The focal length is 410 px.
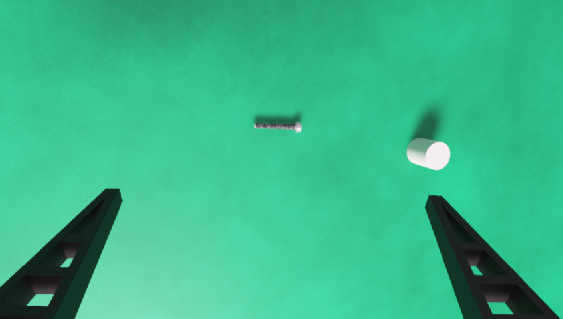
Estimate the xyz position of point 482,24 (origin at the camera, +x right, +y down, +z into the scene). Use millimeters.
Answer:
(113, -76, 232)

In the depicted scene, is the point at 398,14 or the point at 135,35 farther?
the point at 398,14

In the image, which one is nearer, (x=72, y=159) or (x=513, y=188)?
(x=72, y=159)

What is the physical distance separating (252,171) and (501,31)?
0.163 m

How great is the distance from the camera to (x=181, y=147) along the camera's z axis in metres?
0.198

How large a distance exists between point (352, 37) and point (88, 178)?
0.146 metres

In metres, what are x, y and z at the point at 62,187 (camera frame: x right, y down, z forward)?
(-0.099, 0.013, 0.187)

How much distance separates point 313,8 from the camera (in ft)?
0.670

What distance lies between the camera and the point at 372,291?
0.796 feet

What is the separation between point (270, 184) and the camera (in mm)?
214

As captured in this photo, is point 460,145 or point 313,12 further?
point 460,145

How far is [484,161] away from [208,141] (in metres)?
0.165

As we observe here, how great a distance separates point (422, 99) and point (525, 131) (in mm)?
77

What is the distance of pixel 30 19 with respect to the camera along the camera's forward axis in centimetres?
17.2

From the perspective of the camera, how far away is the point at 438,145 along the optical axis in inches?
8.54

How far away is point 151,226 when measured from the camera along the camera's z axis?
201mm

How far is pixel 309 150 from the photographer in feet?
0.710

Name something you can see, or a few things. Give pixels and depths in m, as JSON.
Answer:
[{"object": "cap", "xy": [428, 153], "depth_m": 0.216}, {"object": "bolt", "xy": [282, 126], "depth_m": 0.206}]
